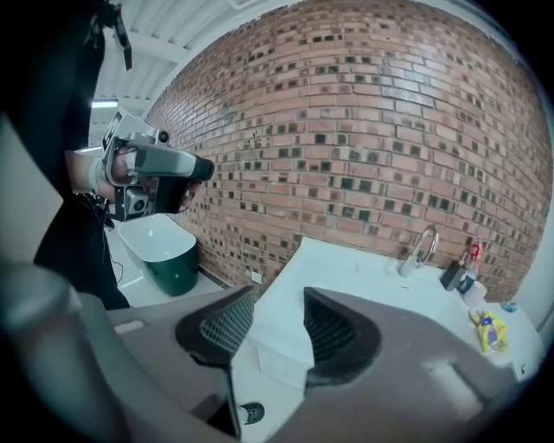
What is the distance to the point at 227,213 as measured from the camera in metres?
0.899

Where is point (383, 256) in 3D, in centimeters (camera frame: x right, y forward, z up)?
(48.6, 50.5, -15.9)

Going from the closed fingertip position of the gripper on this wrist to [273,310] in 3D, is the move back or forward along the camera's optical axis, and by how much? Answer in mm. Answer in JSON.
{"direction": "forward", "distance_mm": 229}

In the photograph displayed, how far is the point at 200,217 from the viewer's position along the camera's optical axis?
1094 mm

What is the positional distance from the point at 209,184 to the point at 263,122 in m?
0.595

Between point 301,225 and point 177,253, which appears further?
point 177,253

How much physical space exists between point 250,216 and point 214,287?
3.277ft

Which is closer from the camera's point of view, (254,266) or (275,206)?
(275,206)

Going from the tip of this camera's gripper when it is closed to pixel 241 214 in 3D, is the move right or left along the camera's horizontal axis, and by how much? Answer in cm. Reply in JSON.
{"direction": "left", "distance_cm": 22.8}

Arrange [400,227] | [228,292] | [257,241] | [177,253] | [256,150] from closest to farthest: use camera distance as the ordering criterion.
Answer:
[228,292] < [400,227] < [256,150] < [257,241] < [177,253]

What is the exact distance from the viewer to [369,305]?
6.4 centimetres

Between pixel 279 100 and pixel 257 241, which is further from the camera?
pixel 257 241

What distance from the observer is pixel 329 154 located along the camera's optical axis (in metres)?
0.503

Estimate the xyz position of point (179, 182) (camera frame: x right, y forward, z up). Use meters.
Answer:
(-0.119, 0.133, 0.047)

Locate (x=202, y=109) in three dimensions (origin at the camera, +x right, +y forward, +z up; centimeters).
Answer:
(-59.5, 75.1, 88.5)

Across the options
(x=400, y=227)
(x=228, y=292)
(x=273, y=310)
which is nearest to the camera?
(x=228, y=292)

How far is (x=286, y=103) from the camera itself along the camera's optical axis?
19.81 inches

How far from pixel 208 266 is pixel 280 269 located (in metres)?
0.957

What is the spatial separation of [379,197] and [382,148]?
20.0 cm

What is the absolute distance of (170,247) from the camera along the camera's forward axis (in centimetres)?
113.4

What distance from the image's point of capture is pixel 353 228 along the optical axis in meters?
0.544

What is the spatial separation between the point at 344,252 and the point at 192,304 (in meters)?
0.626

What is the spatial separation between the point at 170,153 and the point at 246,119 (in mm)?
749

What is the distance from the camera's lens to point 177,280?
1000 mm

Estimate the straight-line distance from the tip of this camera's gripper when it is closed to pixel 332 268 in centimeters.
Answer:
47.9

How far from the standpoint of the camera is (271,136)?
0.592 m

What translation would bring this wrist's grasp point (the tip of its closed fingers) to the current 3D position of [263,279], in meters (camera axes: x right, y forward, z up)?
(-0.102, 0.824, -0.377)
